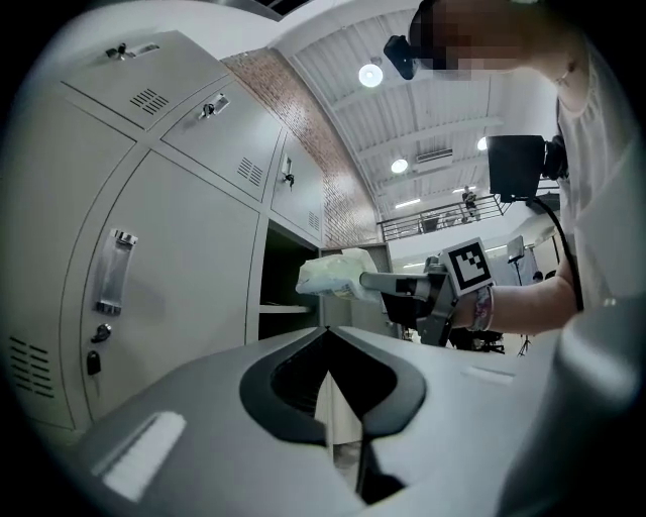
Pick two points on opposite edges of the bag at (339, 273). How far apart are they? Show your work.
Physical span ≈ 8.1 cm
Edges: (337, 296), (343, 250)
Span in the image = √((343 − 337)² + (296 − 250)²) = 46 px
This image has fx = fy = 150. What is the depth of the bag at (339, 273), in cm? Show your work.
Depth = focal length × physical span / span in the image = 150 × 8.1 / 46 = 26.4 cm
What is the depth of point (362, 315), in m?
0.46
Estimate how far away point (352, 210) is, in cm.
272.5
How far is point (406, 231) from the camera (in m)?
5.01
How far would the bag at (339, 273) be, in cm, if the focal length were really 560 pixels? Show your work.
Depth = focal length × physical span / span in the image = 560 × 8.1 / 46 = 98.6 cm
